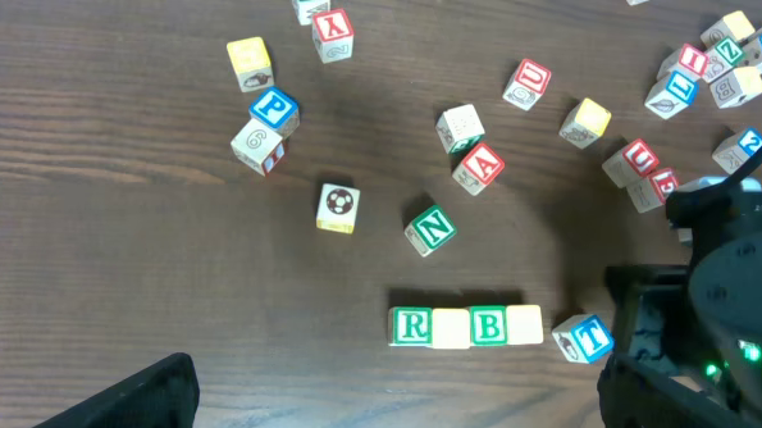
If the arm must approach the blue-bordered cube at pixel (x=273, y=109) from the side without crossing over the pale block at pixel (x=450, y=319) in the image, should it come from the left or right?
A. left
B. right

A.

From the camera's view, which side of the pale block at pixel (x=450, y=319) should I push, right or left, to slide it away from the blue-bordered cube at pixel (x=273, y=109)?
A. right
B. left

B.

